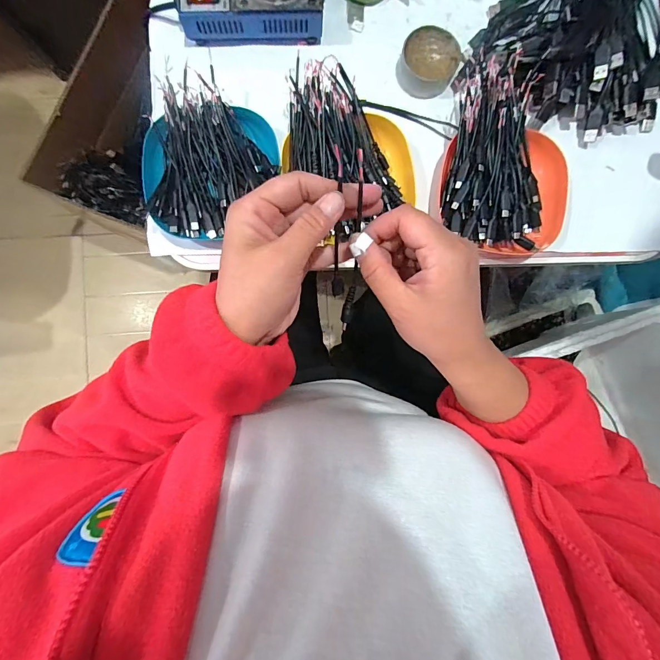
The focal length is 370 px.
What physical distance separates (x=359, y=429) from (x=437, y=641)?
13.4 cm

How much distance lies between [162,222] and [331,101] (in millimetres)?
209

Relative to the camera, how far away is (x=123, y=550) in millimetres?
187

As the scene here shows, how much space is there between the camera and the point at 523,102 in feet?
1.250

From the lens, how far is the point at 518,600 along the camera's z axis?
7.12 inches

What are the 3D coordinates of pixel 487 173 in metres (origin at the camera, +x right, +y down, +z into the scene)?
(0.162, -0.160, 0.378)

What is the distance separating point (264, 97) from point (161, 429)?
0.369 meters

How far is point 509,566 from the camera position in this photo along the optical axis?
19.5 centimetres

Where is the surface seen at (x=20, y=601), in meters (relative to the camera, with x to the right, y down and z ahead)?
(-0.141, 0.124, 0.169)

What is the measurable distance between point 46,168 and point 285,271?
28.40 inches

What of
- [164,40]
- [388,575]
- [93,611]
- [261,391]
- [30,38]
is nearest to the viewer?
[93,611]

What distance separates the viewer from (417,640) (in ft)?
0.542

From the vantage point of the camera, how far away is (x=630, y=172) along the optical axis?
1.406 ft

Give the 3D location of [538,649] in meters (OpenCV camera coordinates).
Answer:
(0.093, 0.142, 0.164)

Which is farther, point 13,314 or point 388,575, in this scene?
point 13,314

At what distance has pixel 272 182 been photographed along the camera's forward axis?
9.26 inches

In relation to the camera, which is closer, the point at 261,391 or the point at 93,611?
the point at 93,611

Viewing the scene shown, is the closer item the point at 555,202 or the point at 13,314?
the point at 555,202

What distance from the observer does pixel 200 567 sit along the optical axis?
0.178 m

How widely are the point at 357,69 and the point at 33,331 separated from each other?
3.109 ft

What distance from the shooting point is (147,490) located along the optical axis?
0.743ft

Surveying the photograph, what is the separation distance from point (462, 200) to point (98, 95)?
2.387 ft

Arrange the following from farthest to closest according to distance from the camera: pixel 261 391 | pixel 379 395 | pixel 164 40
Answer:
pixel 164 40 > pixel 379 395 > pixel 261 391
